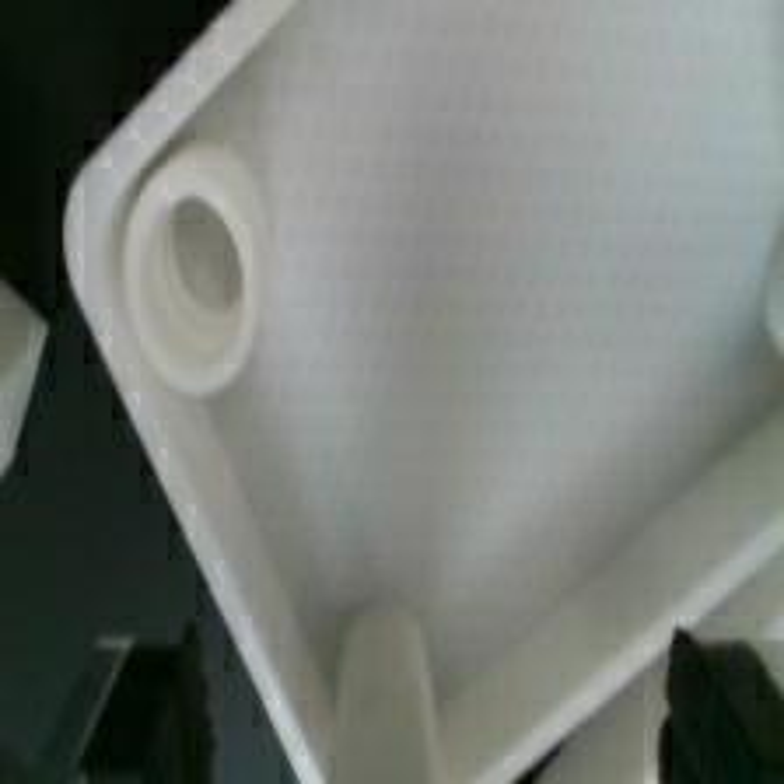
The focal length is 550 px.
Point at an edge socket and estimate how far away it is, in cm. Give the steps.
Location: (386, 666)
Endpoints: (337, 694), (432, 694)
Size in the image = 432 - 337 = 95 px
Real size: about 3.0 cm
Depth = focal length * real size / size in the image = 550 * 3.0 / 95 = 17.4 cm
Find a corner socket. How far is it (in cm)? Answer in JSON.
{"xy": [194, 281], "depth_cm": 16.7}
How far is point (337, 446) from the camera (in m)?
0.18
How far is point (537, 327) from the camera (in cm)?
18.0
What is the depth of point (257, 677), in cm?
16.4
